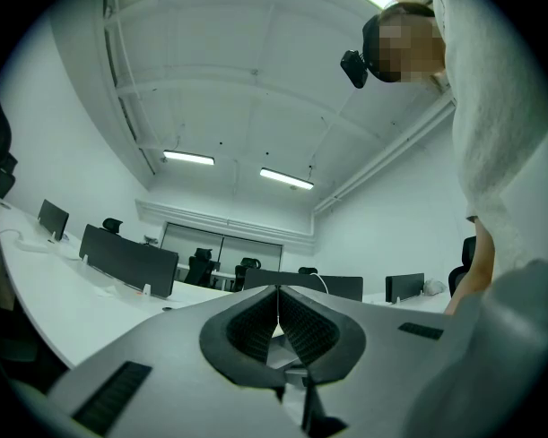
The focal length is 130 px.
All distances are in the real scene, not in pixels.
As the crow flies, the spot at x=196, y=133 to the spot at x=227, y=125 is 0.79 m.
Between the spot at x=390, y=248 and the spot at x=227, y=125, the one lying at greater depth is the spot at x=227, y=125.
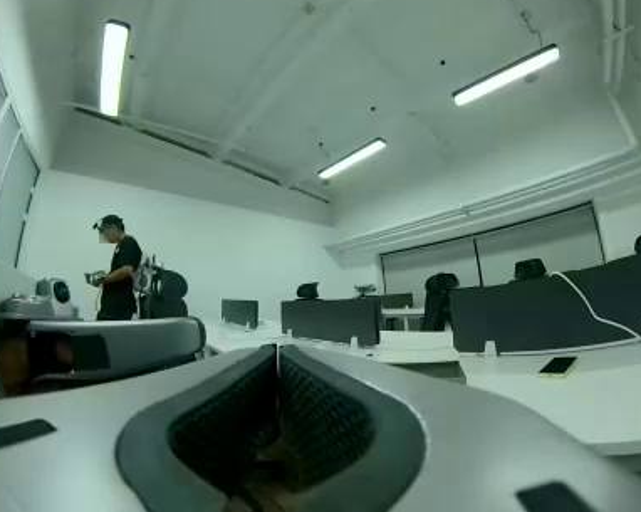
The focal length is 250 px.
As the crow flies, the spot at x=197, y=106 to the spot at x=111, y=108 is 1.35 m.
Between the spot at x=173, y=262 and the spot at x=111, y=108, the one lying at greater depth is the spot at x=173, y=262.
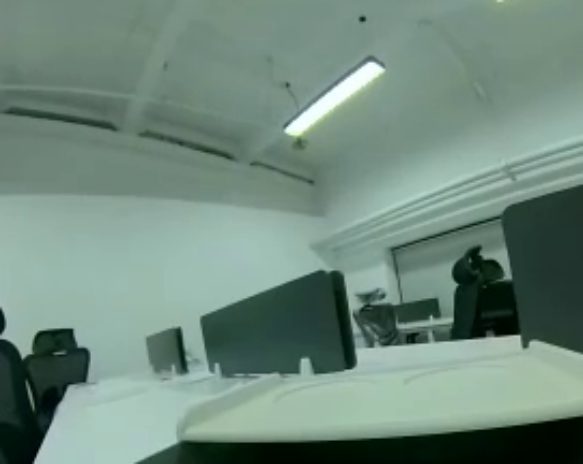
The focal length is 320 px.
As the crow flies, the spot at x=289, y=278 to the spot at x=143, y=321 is 1.92 m.
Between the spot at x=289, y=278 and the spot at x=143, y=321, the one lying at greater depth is the spot at x=289, y=278.
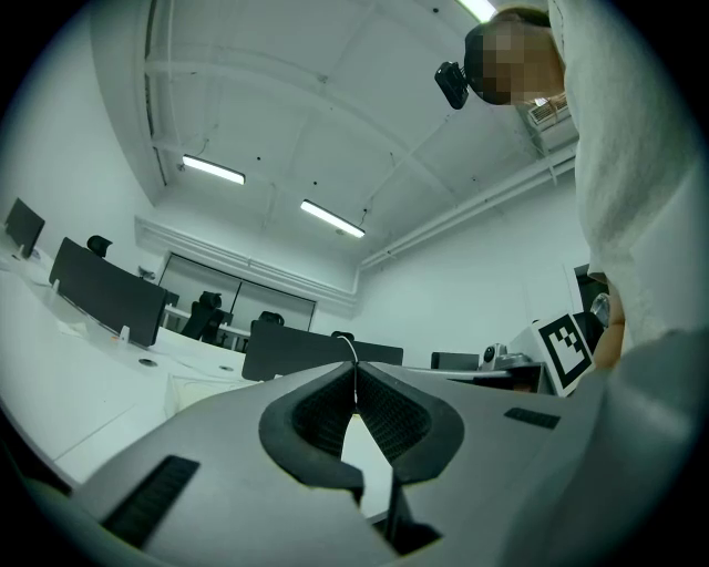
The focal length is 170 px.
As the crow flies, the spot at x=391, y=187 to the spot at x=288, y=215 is 2.22 m.
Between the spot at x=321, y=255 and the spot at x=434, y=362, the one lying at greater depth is the spot at x=321, y=255.
